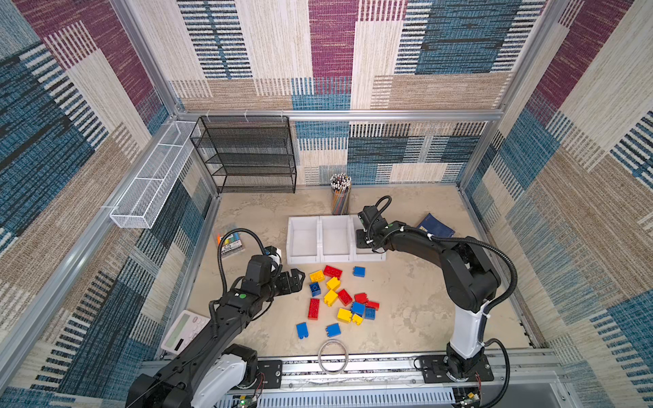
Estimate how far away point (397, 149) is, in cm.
112.6
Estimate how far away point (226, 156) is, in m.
1.126
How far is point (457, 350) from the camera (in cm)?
64.9
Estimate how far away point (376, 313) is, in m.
0.856
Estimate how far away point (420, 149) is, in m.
1.125
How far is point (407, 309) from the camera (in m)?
0.868
